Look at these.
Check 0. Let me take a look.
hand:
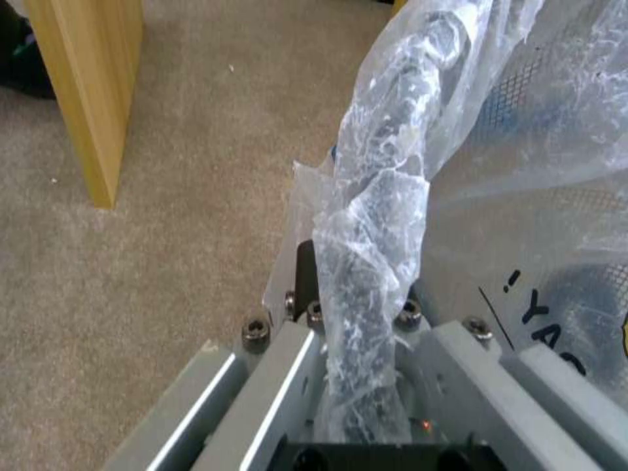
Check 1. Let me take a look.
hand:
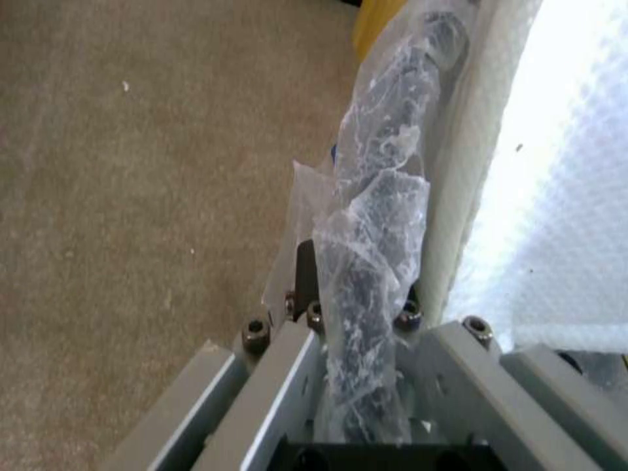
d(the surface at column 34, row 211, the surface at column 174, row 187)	15 cm
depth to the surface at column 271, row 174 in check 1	51 cm
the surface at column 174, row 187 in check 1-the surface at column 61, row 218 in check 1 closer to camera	the surface at column 61, row 218 in check 1
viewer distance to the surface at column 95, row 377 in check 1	32 cm
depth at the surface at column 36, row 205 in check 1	37 cm
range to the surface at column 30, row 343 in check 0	36 cm
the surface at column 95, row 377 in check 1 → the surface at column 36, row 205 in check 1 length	18 cm
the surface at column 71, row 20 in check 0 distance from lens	33 cm
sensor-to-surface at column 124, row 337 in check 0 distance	38 cm
